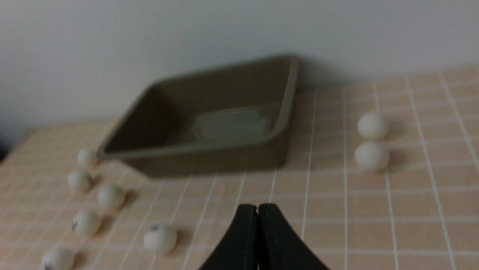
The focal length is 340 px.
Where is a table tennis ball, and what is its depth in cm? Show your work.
Location: (371, 155)
Opposite edges: (372, 141), (372, 170)
Size in pixels = 170 - 141 = 29 px
Physical size ≈ 3.5 cm
Depth = focal length * physical size / size in pixels = 340 * 3.5 / 29 = 41.0 cm
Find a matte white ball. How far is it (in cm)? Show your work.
Location: (160, 237)
Opposite edges: (143, 239), (176, 239)
Size in pixels = 176 - 143 = 33 px
Physical size ≈ 4.0 cm
Depth = focal length * physical size / size in pixels = 340 * 4.0 / 33 = 41.2 cm
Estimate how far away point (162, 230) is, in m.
0.427
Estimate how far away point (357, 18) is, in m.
0.508
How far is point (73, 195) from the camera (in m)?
0.610
